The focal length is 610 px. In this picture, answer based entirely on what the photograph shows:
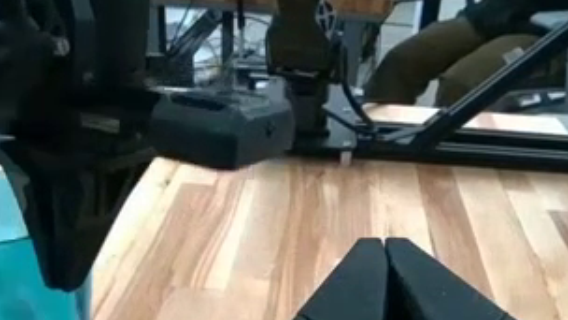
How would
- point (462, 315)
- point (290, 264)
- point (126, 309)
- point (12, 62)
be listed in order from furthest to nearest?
1. point (290, 264)
2. point (126, 309)
3. point (12, 62)
4. point (462, 315)

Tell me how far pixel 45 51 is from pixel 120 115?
0.124 feet

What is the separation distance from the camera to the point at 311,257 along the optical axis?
54.4cm

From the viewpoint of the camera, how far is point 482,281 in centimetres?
51.8

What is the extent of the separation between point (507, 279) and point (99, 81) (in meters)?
0.413

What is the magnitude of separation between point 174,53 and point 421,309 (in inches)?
80.88

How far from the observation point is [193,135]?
0.689 ft

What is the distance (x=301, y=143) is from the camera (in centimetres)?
72.0

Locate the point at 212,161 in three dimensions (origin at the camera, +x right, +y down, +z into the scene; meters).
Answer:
(-0.024, 0.001, 0.211)

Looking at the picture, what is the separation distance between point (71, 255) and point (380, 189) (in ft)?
1.431

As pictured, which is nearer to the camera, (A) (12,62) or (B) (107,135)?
(A) (12,62)

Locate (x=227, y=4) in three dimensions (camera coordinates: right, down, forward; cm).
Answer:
(-15.9, -44.3, 174.9)

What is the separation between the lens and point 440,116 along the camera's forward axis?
0.718 meters

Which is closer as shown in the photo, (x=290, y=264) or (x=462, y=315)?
(x=462, y=315)

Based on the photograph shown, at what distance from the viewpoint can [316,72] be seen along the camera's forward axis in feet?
2.237

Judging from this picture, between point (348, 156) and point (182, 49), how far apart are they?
1.541 m

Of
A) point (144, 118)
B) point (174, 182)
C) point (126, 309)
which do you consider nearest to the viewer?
point (144, 118)

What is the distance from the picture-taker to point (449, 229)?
1.944ft

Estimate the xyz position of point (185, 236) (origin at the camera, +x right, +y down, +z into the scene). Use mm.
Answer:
(-90, 71, 570)

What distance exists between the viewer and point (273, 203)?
24.73 inches

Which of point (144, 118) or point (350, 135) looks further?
point (350, 135)

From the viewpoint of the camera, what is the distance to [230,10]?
175.6 cm

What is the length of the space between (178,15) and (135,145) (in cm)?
174.8
